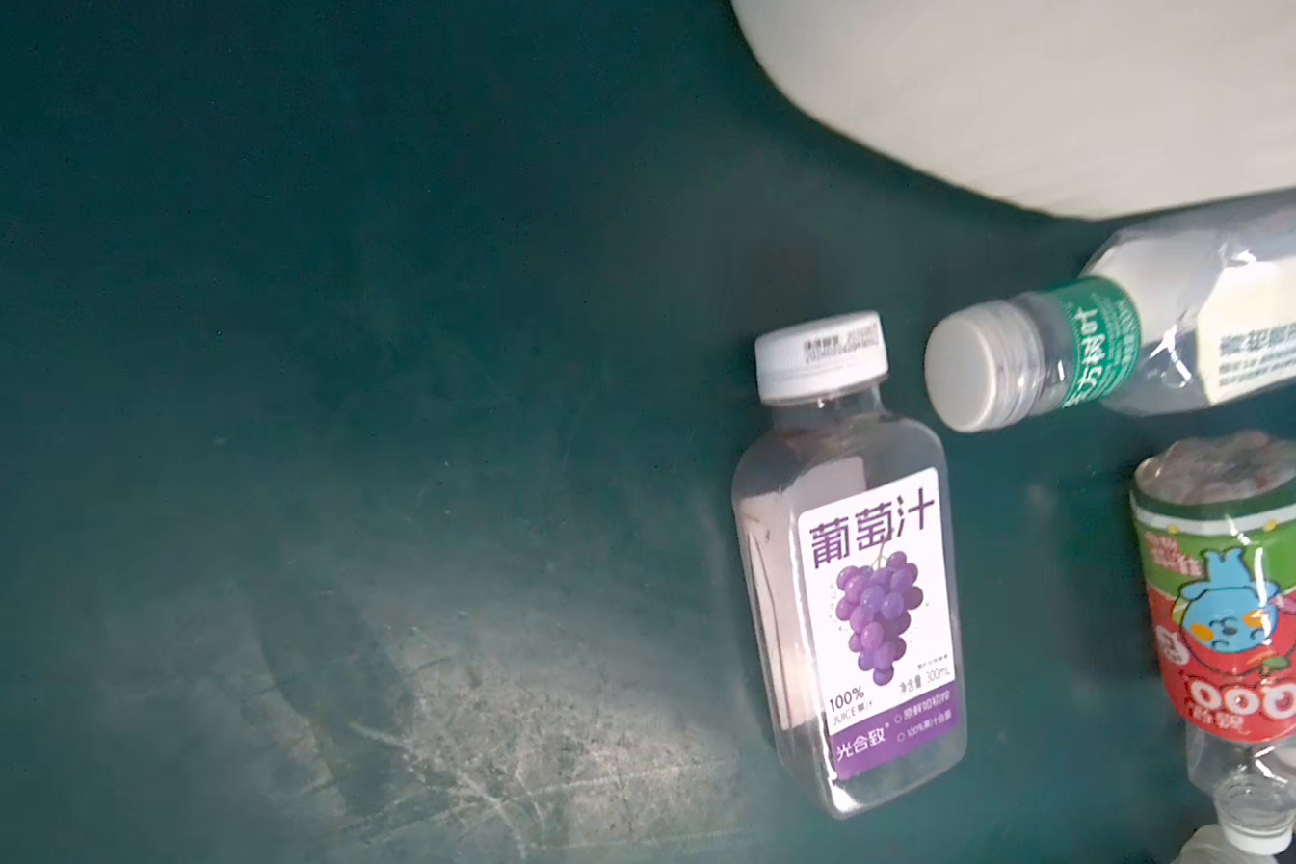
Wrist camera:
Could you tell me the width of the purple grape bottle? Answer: 6.9 cm.
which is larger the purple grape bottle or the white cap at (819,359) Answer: The purple grape bottle.
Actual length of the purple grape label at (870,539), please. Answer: 9.0 cm.
